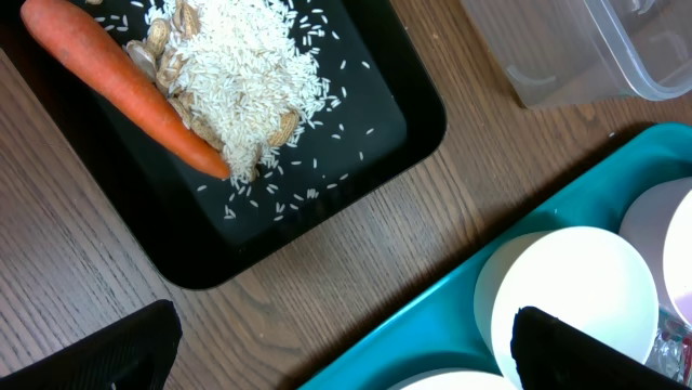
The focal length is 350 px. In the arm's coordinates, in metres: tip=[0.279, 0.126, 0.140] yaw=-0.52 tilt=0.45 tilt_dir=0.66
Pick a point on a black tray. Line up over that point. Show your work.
Black tray: pixel (200, 247)
Where the gripper would land: (306, 236)
Error right in the picture ≈ -0.069 m
Error up in the picture ≈ -0.006 m
Picture right, in the arm's axes = (cos(yaw), sin(yaw)) = (cos(-0.52), sin(-0.52)) = (0.868, -0.497)
Picture up, in the arm's axes = (-sin(yaw), cos(yaw)) = (0.497, 0.868)
Move = error right * picture right + error up * picture up = -0.069 * (0.868, -0.497) + (-0.006) * (0.497, 0.868) = (-0.063, 0.029) m
Goal = tip + move = (0.279, 0.126) + (-0.063, 0.029) = (0.216, 0.155) m
Distance to move = sqrt((-0.063)^2 + 0.029^2) = 0.069 m
Lined up to begin with (within 0.02 m)? 0.069 >= 0.02, so no
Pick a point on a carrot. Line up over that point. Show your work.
Carrot: pixel (66, 30)
Where the gripper would land: (306, 236)
Error right in the picture ≈ -0.127 m
Error up in the picture ≈ 0.114 m
Picture right, in the arm's axes = (cos(yaw), sin(yaw)) = (cos(-0.52), sin(-0.52)) = (0.868, -0.497)
Picture up, in the arm's axes = (-sin(yaw), cos(yaw)) = (0.497, 0.868)
Move = error right * picture right + error up * picture up = -0.127 * (0.868, -0.497) + 0.114 * (0.497, 0.868) = (-0.054, 0.162) m
Goal = tip + move = (0.279, 0.126) + (-0.054, 0.162) = (0.225, 0.288) m
Distance to move = sqrt((-0.054)^2 + 0.162^2) = 0.171 m
Lined up to begin with (within 0.02 m)? 0.171 >= 0.02, so no
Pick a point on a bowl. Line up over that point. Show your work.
Bowl: pixel (570, 271)
Where the gripper would land: (306, 236)
Error right in the picture ≈ 0.189 m
Error up in the picture ≈ -0.026 m
Picture right, in the arm's axes = (cos(yaw), sin(yaw)) = (cos(-0.52), sin(-0.52)) = (0.868, -0.497)
Picture up, in the arm's axes = (-sin(yaw), cos(yaw)) = (0.497, 0.868)
Move = error right * picture right + error up * picture up = 0.189 * (0.868, -0.497) + (-0.026) * (0.497, 0.868) = (0.151, -0.117) m
Goal = tip + move = (0.279, 0.126) + (0.151, -0.117) = (0.430, 0.009) m
Distance to move = sqrt(0.151^2 + (-0.117)^2) = 0.191 m
Lined up to begin with (within 0.02 m)? 0.191 >= 0.02, so no
